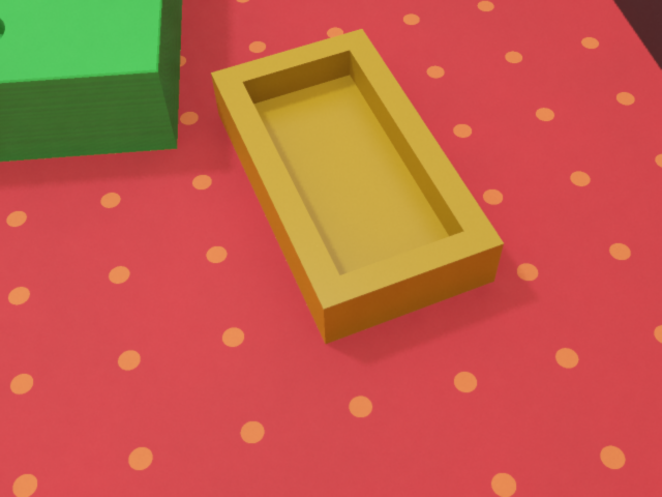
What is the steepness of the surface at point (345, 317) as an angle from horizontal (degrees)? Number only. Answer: 90
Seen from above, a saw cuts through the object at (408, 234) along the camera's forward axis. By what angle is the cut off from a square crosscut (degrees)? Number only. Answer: 68
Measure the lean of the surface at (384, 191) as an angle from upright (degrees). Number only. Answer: 90
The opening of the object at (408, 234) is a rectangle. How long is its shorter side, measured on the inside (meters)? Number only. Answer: 0.037
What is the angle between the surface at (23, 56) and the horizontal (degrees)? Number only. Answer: 0
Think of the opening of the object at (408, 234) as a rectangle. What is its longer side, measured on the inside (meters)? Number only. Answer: 0.080
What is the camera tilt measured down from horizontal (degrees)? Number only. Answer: 55
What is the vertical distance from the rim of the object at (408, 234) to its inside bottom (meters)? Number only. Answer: 0.011
